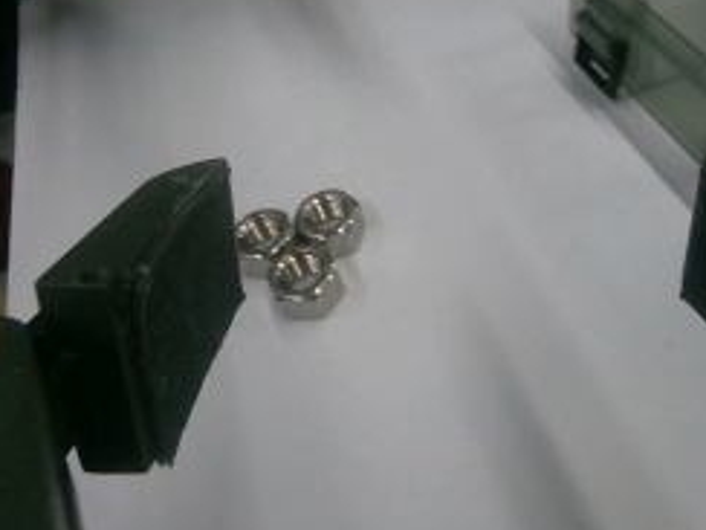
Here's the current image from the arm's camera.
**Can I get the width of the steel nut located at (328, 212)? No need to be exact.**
0.02 meters

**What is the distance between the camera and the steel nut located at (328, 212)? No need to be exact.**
0.21 meters

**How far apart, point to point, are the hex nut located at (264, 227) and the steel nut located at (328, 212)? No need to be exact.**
0.02 meters

